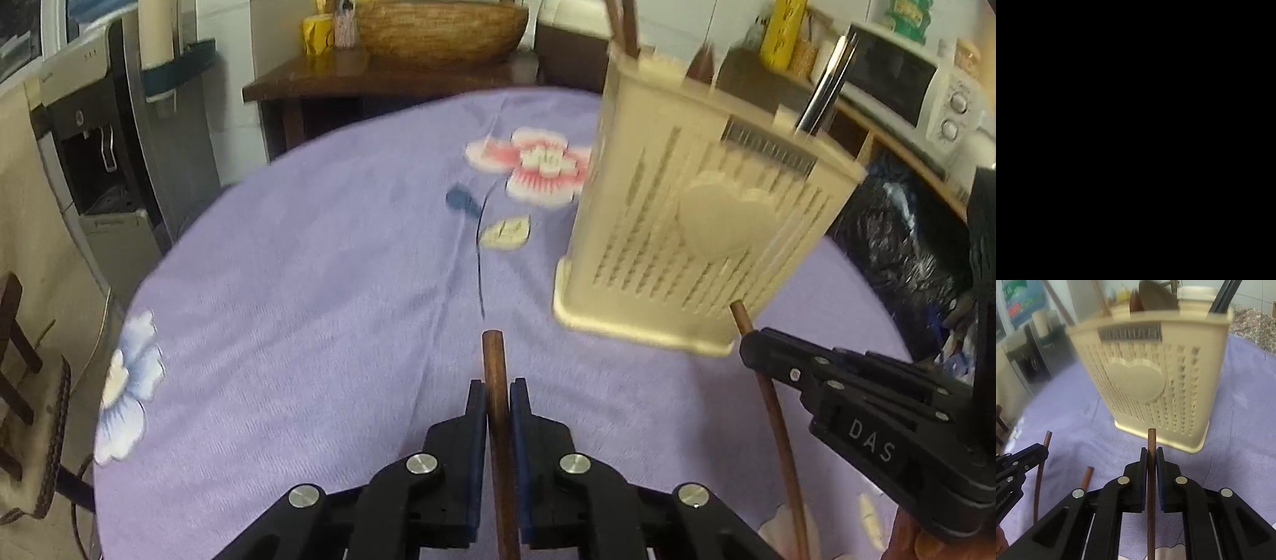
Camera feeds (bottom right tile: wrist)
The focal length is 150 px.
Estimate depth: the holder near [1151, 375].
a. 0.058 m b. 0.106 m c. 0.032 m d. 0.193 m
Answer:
b
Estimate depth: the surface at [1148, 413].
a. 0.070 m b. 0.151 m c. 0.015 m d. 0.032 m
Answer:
b
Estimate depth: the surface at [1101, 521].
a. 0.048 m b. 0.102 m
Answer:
a
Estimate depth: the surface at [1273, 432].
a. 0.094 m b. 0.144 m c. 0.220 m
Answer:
b
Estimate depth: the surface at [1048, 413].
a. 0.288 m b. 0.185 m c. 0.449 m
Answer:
a
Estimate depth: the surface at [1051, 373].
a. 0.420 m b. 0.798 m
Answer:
b
